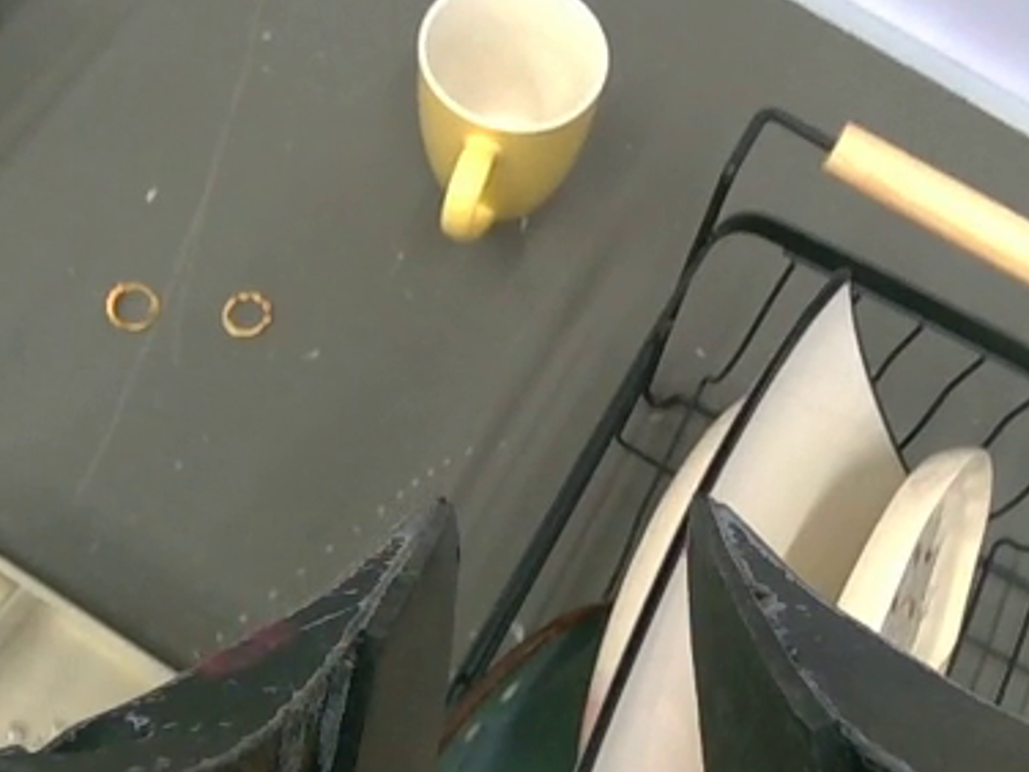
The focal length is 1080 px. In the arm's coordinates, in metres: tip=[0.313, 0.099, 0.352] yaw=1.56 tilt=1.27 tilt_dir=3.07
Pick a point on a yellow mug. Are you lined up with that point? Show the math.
Yellow mug: at (510, 47)
Where the gripper would land if lowered vertically: (440, 725)
Gap right in the image ~ 0.012 m
Gap up in the image ~ 0.296 m
Image right, in the arm's axes = (cos(yaw), sin(yaw)) = (cos(1.56), sin(1.56)) = (0.011, 1.000)
Image up, in the arm's axes = (-sin(yaw), cos(yaw)) = (-1.000, 0.011)
Move = gap right * image right + gap up * image up = 0.012 * (0.011, 1.000) + 0.296 * (-1.000, 0.011) = (-0.296, 0.015) m
New position = tip + move = (0.313, 0.099) + (-0.296, 0.015) = (0.017, 0.114) m
Distance to move = sqrt((-0.296)**2 + 0.015**2) = 0.296 m
Lined up (within 0.02 m)? 0.296 >= 0.02, so no
